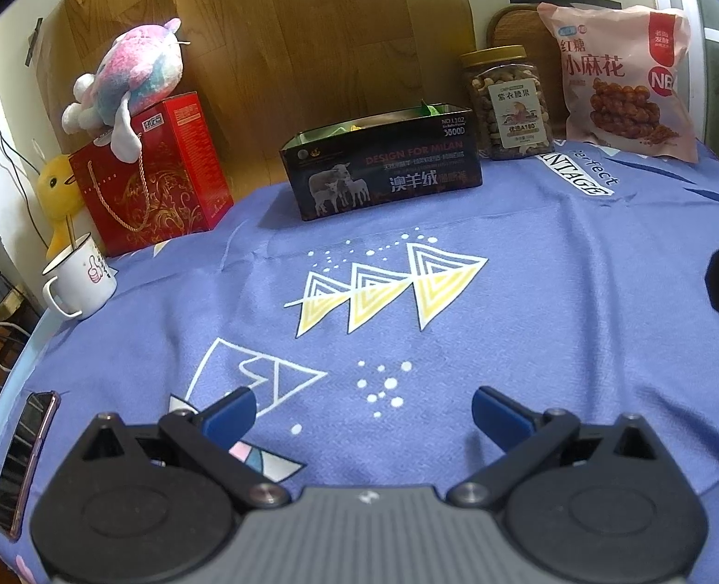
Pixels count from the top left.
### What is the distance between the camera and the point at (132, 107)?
33.0 centimetres

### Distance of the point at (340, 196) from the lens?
36.4 centimetres

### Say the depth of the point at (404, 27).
38.5 centimetres

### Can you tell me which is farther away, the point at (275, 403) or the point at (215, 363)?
the point at (215, 363)

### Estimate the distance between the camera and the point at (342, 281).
26.7 centimetres

